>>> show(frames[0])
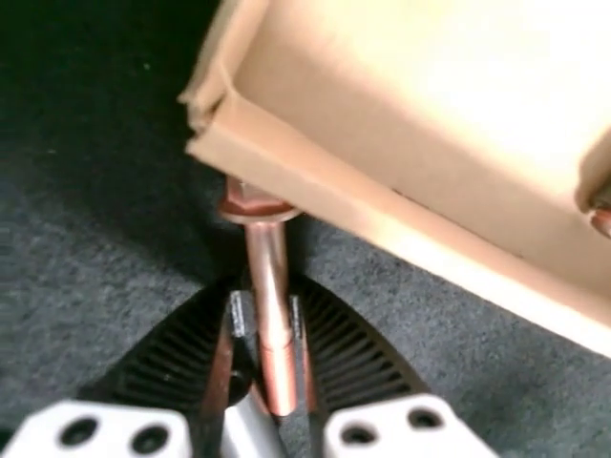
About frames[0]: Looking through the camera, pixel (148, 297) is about five inches away.
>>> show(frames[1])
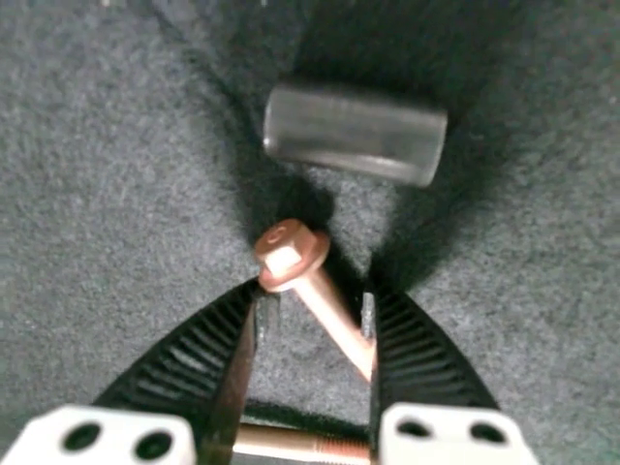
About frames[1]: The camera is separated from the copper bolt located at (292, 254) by four inches.
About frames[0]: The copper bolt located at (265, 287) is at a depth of four inches.
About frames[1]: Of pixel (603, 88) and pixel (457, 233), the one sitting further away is pixel (457, 233).
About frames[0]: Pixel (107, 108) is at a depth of four inches.
